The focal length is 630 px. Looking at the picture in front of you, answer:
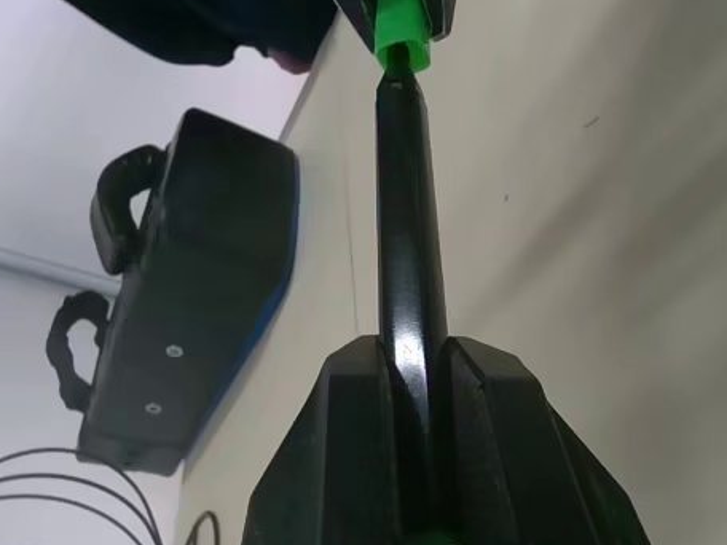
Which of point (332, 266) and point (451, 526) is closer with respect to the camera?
point (451, 526)

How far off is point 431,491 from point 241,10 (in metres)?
0.639

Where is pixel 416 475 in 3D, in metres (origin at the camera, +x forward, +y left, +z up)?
(0.082, -0.007, -0.027)

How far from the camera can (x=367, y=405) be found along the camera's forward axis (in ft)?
0.235

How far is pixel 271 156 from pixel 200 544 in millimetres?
338

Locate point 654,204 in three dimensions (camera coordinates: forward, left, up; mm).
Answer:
(172, -79, 18)

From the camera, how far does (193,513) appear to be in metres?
0.563

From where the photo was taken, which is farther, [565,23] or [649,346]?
[565,23]

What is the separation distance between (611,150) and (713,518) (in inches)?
4.36

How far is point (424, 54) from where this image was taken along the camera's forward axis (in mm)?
127

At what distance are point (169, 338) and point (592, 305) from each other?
401mm

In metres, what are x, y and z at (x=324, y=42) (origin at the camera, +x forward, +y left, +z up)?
(0.659, 0.040, 0.236)

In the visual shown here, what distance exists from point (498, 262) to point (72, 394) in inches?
21.76

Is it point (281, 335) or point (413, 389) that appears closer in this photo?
point (413, 389)

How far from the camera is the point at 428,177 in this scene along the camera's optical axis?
0.365 ft

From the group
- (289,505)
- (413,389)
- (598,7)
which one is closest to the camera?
(289,505)

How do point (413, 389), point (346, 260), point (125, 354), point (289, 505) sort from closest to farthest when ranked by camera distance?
point (289, 505) < point (413, 389) < point (346, 260) < point (125, 354)

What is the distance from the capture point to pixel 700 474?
5.32 inches

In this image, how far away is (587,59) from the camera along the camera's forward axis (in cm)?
22.1

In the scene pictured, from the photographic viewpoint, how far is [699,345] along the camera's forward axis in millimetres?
146

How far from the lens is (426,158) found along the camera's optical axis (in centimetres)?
11.3

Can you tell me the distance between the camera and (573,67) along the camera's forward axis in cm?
22.8

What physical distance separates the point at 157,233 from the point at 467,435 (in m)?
0.418
